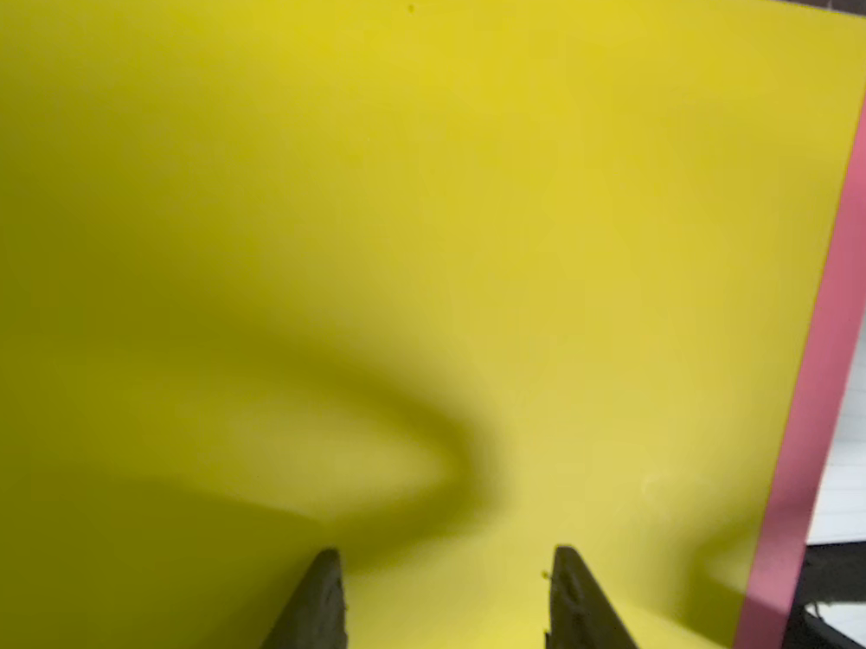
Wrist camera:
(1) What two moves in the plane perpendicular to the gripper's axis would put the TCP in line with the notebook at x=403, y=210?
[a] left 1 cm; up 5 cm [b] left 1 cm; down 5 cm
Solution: a
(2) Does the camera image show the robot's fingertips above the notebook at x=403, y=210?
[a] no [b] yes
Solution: a
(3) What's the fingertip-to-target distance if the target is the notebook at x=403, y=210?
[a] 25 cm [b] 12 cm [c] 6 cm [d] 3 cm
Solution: c
